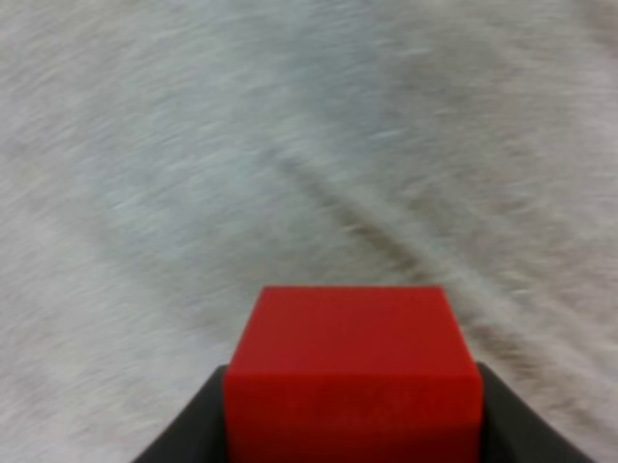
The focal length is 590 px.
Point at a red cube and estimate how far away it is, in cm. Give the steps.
Pixel: (352, 366)
Edge pixels: (226, 374), (479, 374)
Size in the image = 479 - 226 = 253 px
True size ~ 3.9 cm
Distance from the camera = focal length * true size / size in the image = 590 * 3.9 / 253 = 9.1 cm
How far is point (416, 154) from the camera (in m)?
0.237
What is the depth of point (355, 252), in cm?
24.5
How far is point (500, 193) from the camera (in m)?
0.241
